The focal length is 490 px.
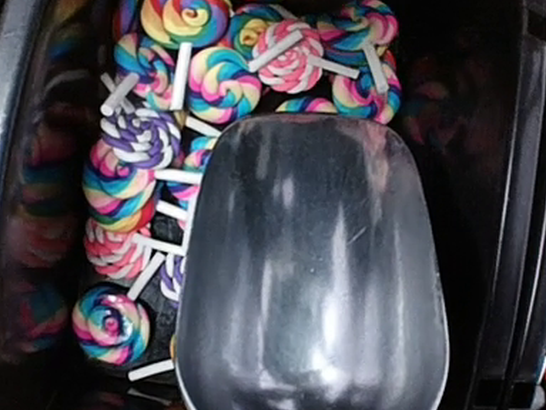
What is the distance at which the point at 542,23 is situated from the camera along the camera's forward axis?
0.101 m

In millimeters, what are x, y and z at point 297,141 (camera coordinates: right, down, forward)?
(5, -15, 111)

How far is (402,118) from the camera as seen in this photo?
15.6 centimetres

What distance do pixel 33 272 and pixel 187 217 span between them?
53 millimetres

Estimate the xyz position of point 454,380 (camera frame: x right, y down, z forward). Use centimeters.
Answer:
(4.2, 4.1, 10.3)

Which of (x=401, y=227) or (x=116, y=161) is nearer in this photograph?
(x=401, y=227)

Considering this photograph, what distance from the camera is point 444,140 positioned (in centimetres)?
12.9

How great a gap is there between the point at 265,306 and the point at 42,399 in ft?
0.241

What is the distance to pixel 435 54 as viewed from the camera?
14.1 centimetres

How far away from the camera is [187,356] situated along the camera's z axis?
94 millimetres

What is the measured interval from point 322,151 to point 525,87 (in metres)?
0.050

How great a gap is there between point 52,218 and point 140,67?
0.052m

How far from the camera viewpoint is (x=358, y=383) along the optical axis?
3.45 inches

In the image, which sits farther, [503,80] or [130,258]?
[130,258]

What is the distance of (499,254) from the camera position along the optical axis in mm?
98

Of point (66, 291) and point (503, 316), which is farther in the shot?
point (66, 291)

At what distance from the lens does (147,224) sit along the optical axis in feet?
0.481

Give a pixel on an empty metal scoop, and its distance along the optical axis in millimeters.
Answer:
(314,298), 94 millimeters
